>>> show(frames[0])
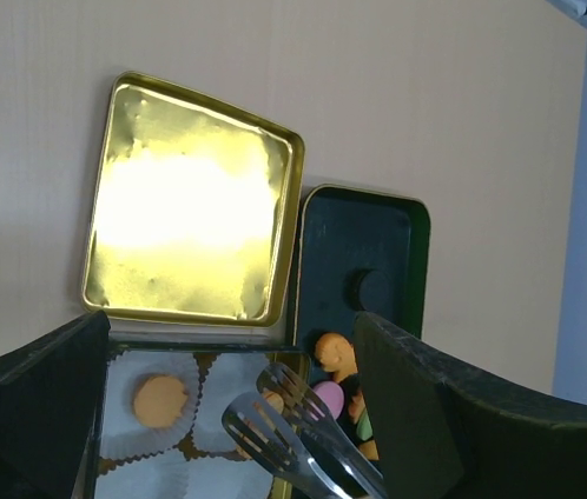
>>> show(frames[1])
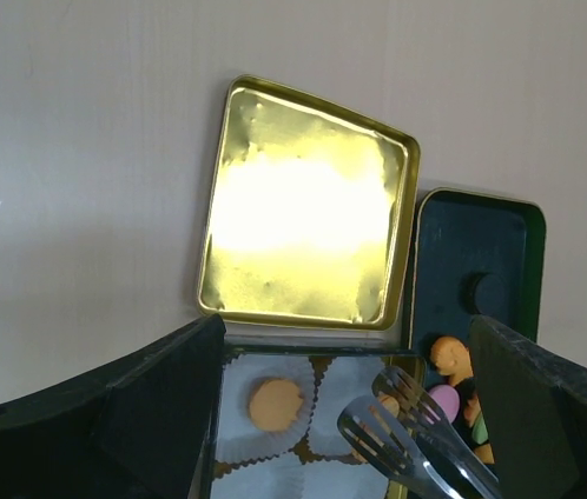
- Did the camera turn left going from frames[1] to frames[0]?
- no
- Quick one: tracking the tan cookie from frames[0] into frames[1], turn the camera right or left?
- right
